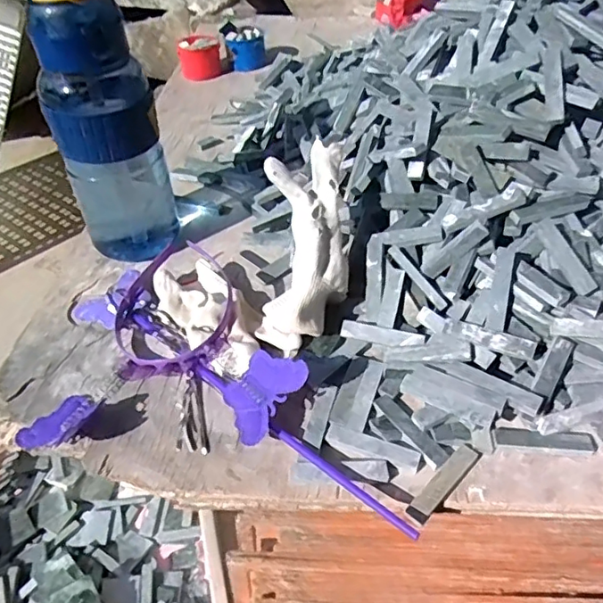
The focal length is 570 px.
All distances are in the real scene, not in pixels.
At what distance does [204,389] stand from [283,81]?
1.653 ft

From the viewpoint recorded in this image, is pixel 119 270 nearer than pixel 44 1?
No

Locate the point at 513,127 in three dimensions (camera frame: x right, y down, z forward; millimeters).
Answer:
(159, -131, 431)

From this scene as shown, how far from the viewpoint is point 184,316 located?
447 mm

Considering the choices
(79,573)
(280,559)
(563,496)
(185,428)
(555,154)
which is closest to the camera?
(563,496)

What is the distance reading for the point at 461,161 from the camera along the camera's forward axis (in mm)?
440

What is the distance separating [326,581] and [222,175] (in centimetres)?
40.7

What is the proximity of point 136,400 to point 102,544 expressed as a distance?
473mm

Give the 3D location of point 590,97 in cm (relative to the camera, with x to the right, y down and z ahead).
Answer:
(21.6, -15.2, 42.9)

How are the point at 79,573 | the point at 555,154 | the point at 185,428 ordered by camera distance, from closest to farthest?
the point at 185,428 → the point at 555,154 → the point at 79,573

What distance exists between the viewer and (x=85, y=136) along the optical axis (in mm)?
434

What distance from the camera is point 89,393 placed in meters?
0.416

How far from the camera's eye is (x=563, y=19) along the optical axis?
440mm

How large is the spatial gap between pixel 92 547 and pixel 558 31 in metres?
0.797

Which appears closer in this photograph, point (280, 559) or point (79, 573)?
point (280, 559)

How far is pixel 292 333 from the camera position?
423 mm

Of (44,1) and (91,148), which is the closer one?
(44,1)

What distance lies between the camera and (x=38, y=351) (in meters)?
0.447

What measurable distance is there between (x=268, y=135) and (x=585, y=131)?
0.335 meters

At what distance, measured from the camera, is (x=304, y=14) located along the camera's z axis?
3.229ft

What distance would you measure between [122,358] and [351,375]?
173 mm

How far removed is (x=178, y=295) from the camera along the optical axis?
45.4 cm

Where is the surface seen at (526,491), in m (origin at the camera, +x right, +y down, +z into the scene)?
(0.141, 0.119, 0.358)
